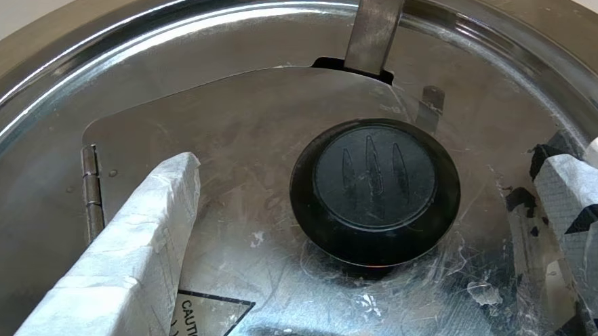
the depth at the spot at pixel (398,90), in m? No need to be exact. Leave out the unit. 0.16
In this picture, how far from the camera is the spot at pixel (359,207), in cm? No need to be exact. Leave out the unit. 11
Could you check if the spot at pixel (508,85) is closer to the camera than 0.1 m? no
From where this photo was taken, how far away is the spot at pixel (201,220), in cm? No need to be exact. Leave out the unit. 13
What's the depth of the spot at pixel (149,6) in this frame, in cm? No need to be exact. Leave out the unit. 18
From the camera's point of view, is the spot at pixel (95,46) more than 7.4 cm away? yes
